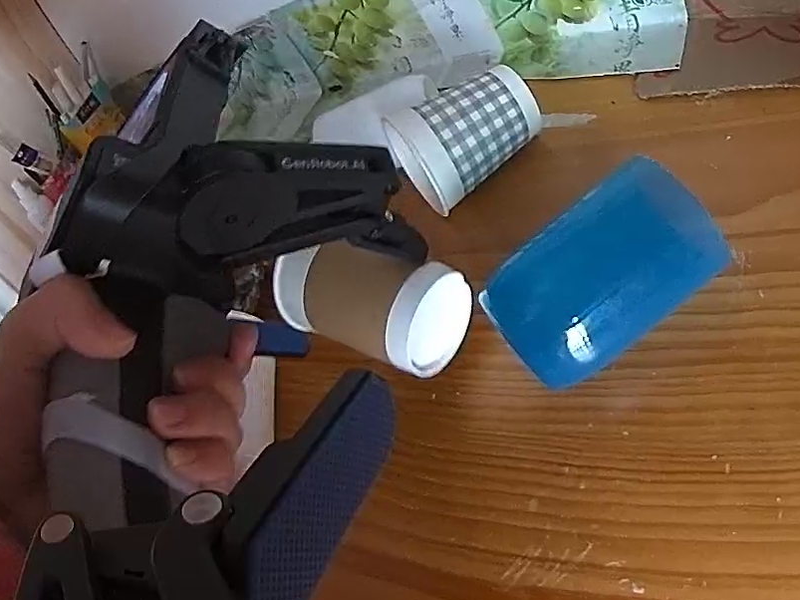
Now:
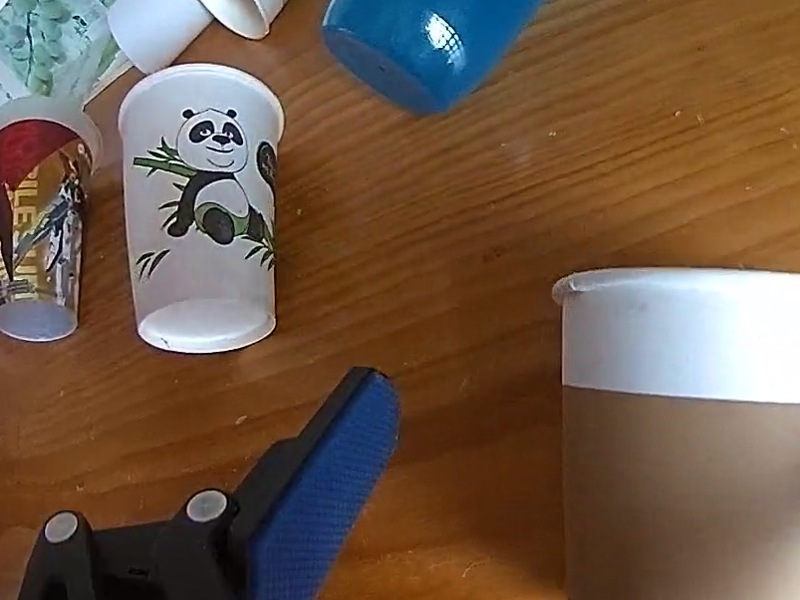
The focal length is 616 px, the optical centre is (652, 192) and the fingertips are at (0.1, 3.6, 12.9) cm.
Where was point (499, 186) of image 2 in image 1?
[572, 455]
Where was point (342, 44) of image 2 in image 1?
[493, 315]
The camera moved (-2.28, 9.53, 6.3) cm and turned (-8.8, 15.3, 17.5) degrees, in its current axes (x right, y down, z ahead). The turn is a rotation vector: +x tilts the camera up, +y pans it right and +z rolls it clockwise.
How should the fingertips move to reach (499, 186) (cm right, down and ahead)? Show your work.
In image 1: (572, 455)
Lens distortion: too large to triangulate
Depth by eye ≈ 19.4 cm
Right of the camera = (x - centre x) × depth / focal length = (499 - 652) × 19.4 / 616 = -4.8 cm
Down from the camera = (y - centre y) × depth / focal length = (186 - 192) × 19.4 / 616 = -0.2 cm
From the fingertips = (right, down, depth) - fingertips = (-4.8, -0.2, 19.4) - (0.1, 3.6, 12.9) = (-4.9, -3.8, 6.5) cm
If I closed now, would that point be between the fingertips? no
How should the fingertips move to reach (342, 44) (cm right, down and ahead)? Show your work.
In image 1: (493, 315)
Lens distortion: too large to triangulate
Depth by eye ≈ 18.4 cm
Right of the camera ≈ -10.4 cm
Down from the camera ≈ -5.0 cm
From the fingertips = (right, down, depth) - fingertips = (-10.4, -5.0, 18.4) - (0.1, 3.6, 12.9) = (-10.5, -8.6, 5.5) cm
If I closed now, would that point be between the fingertips? no
